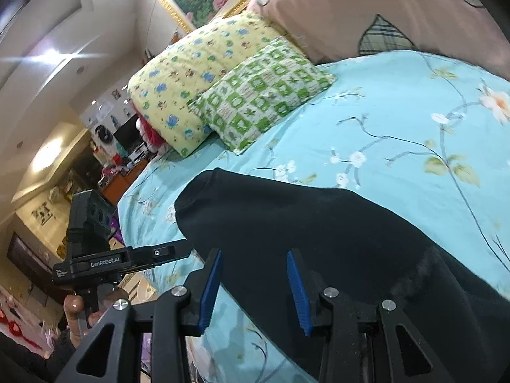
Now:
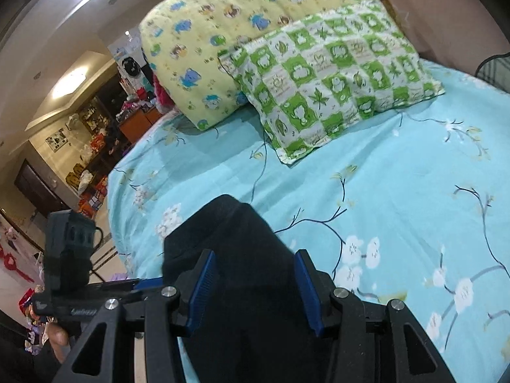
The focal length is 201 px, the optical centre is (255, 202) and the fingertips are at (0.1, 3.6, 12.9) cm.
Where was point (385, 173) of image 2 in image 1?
[295, 134]
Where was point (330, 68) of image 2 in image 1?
[253, 93]
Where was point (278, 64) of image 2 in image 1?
[223, 100]
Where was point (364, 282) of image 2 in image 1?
[289, 179]
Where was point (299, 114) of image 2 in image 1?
[240, 125]
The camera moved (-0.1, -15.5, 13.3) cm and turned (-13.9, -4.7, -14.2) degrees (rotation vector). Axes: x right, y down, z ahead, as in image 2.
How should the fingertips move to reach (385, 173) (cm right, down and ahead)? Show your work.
Same point in image 1: (295, 134)
Lens distortion: significant, but it mostly cancels in the depth
With the camera's turn undone = (295, 134) rotated by (13.9, 4.7, 14.2) degrees = (343, 88)
Shift in y = 88 − 173 = -85 px
Pixels from centre = 88 − 202 = -114 px
Depth = (focal length × move down − pixels from centre × move ahead) / shift = (201 × (-15.5) − (-114) × 13.3) / (-85) = (-3115.5 − (-1516.2)) / (-85) = -1599.3 / (-85) = 18.8 cm
Right of the camera ≈ 14.6 cm
Down from the camera ≈ -3.3 cm
From the fingertips = (right, down, depth) − fingertips = (14.6, -3.3, 18.8) − (0.1, 3.6, 12.9) = (14.5, -6.9, 5.9) cm
Between the fingers? no
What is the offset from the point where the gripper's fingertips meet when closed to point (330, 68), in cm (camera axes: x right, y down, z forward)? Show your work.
Same point in image 1: (253, 93)
Lens distortion: too large to triangulate
Depth by eye ≈ 21.9 cm
Right of the camera ≈ 10.5 cm
Down from the camera ≈ -18.7 cm
From the fingertips = (right, down, depth) − fingertips = (10.5, -18.7, 21.9) − (0.1, 3.6, 12.9) = (10.4, -22.3, 9.0) cm
Between the fingers? no
